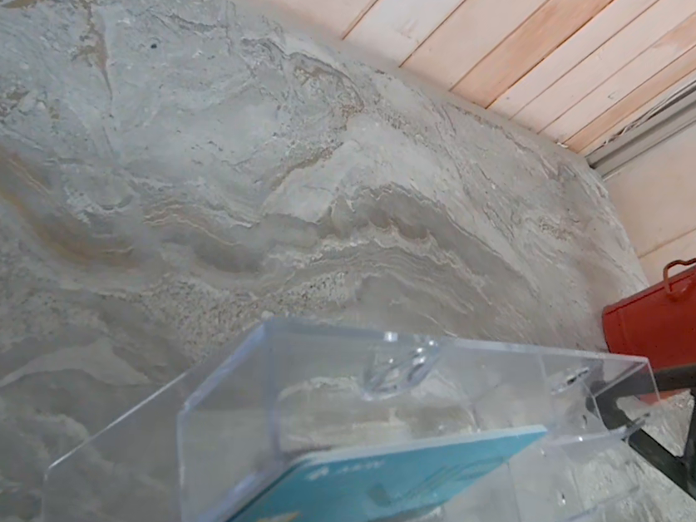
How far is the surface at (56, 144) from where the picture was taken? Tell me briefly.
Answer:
Depth: 20.9cm.
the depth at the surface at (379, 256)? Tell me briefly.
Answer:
Close to 29.8cm.
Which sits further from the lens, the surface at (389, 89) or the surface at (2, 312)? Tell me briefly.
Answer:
The surface at (389, 89), it's more distant.
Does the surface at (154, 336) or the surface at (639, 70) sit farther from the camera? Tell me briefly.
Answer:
The surface at (639, 70) sits farther back.
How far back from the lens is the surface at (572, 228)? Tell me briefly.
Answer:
51.6cm from the camera.
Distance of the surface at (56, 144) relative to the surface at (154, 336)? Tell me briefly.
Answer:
6.9cm or so.
